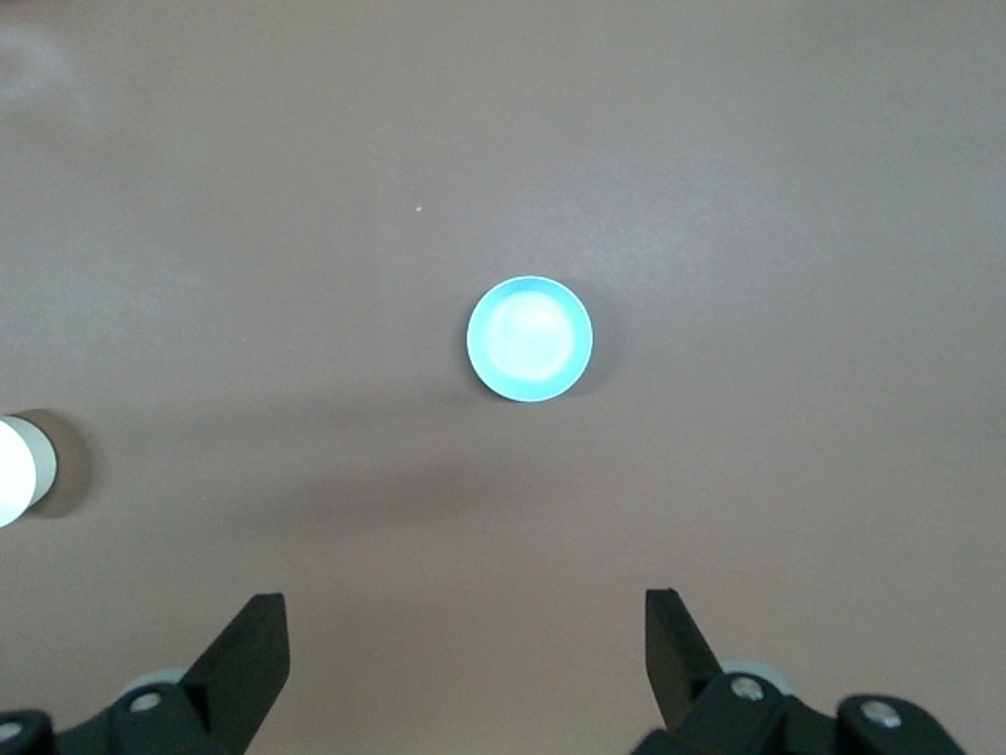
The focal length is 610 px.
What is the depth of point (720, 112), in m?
0.60
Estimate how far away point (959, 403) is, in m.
0.63
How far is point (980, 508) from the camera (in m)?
0.64
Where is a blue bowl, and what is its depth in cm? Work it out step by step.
Position in the image: (528, 326)
Edge pixels: (467, 339), (591, 339)
Span in pixels = 591 - 467 = 124 px
True span ≈ 12.3 cm
Depth = focal length * true span / span in pixels = 610 * 12.3 / 124 = 60.5 cm
